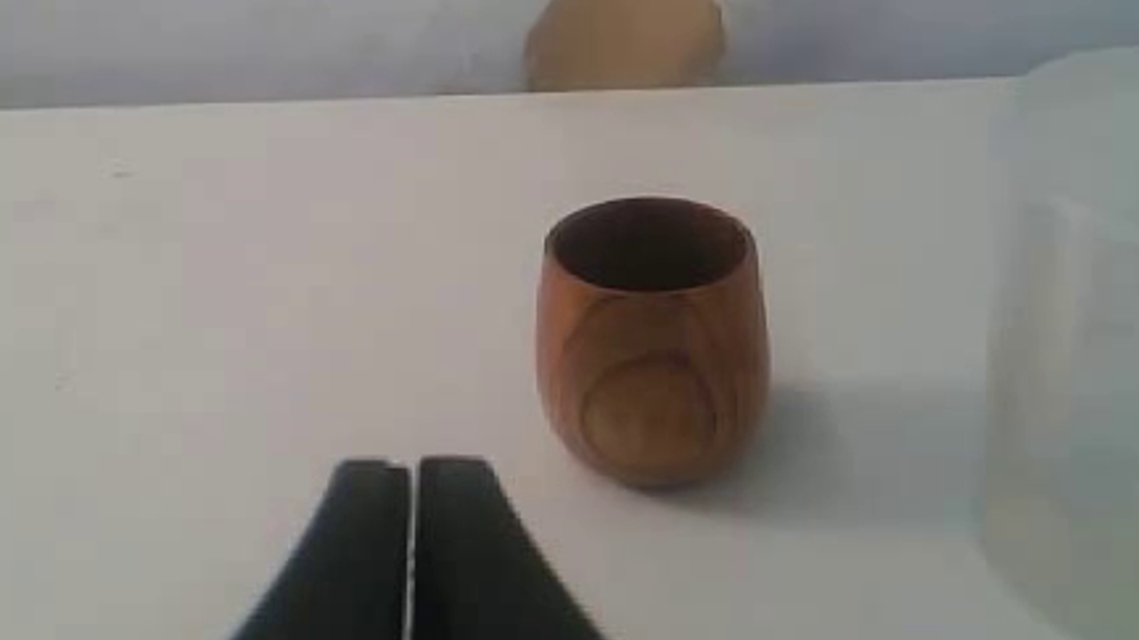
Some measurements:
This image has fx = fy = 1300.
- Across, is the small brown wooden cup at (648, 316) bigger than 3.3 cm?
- yes
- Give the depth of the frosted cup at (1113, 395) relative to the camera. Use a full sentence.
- The camera sees the frosted cup at (1113, 395) at a depth of 44.3 cm.
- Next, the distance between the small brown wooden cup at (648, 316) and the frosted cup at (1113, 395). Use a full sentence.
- Between the small brown wooden cup at (648, 316) and the frosted cup at (1113, 395), the distance is 17.9 cm.
